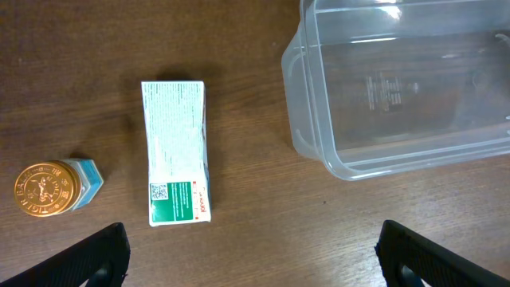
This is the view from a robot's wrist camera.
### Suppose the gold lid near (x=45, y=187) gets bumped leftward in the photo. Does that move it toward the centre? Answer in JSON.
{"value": "no"}

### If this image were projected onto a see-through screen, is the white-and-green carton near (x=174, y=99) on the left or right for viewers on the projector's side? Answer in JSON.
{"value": "left"}

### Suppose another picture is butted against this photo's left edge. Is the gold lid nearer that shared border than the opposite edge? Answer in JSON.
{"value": "yes"}

